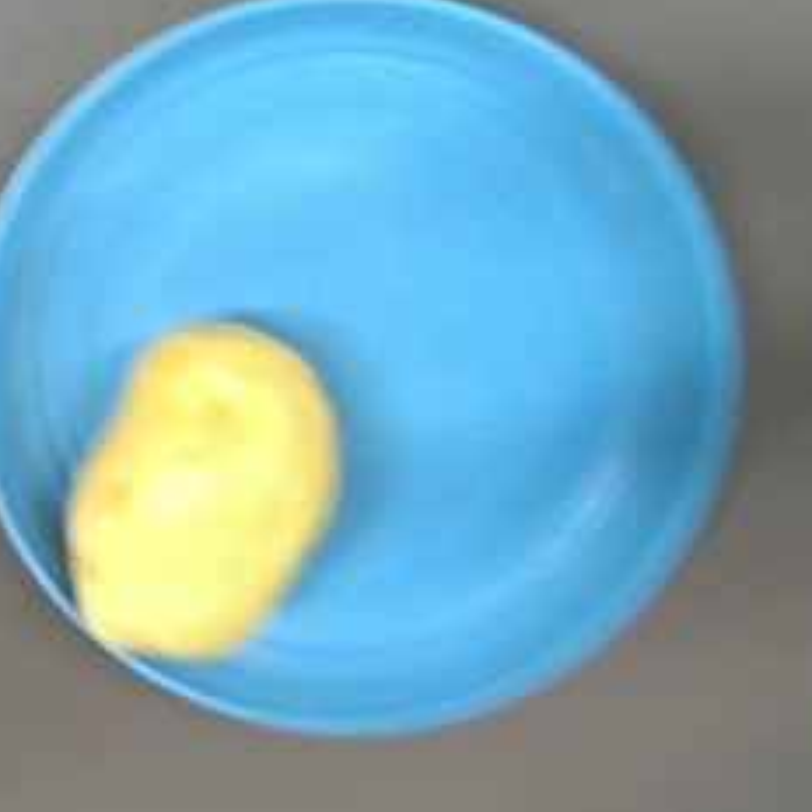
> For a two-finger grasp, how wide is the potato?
I'd estimate 61 mm.
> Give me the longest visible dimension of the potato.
It's 89 mm long.
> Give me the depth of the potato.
I'd estimate 333 mm.
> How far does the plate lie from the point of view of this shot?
About 357 mm.
